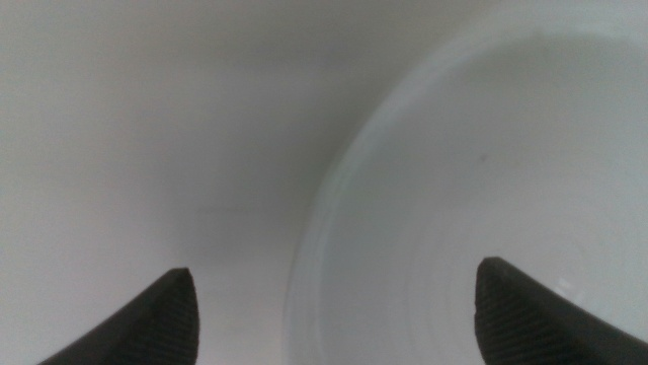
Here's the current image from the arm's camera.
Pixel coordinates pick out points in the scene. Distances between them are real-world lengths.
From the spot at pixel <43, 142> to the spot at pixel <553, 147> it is 15.4 cm.
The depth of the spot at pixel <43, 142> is 12.6 cm.
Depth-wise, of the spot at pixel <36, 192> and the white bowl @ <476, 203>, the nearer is the spot at pixel <36, 192>.
